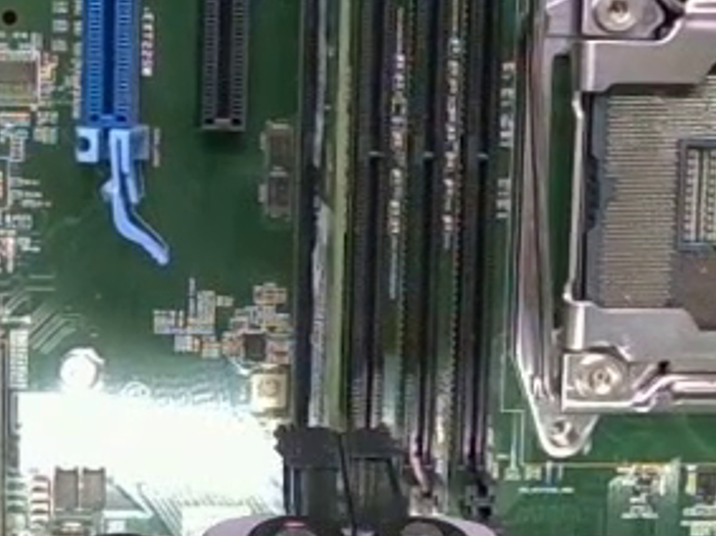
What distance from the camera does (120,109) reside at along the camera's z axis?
17.4 cm

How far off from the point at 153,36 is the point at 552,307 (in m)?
0.091

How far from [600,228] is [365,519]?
0.291 ft

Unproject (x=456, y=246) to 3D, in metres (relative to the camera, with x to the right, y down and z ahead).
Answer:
(0.018, -0.004, 0.191)

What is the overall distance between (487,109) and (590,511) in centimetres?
8.2

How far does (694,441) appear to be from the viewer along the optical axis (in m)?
0.204

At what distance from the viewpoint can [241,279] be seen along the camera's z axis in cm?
18.9

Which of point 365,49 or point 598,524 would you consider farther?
point 598,524

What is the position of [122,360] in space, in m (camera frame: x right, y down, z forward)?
(-0.045, 0.017, 0.189)

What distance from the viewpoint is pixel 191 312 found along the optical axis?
189 mm

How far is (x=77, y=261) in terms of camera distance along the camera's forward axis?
185mm

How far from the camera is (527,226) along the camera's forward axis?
19.2 centimetres

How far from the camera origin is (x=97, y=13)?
0.561 feet

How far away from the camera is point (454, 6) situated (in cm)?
18.4

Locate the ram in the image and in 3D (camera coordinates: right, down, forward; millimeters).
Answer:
(347, 102), at (-2, -31, 185)

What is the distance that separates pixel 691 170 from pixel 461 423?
0.065 metres
